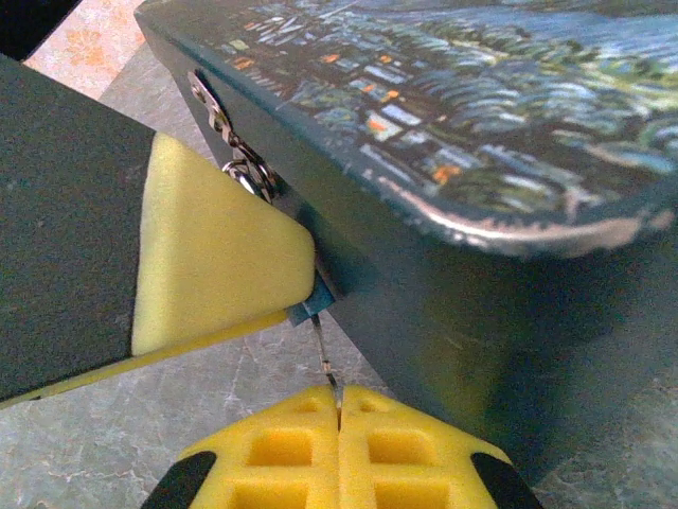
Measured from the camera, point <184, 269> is 6.7 cm away.
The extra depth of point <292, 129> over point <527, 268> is 2.4 cm.
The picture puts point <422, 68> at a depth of 6.6 cm.
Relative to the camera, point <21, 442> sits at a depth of 24.9 cm.
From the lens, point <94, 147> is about 6.4 cm away.
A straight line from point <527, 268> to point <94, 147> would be 6.4 cm long.
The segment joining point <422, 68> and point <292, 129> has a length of 2.3 cm.
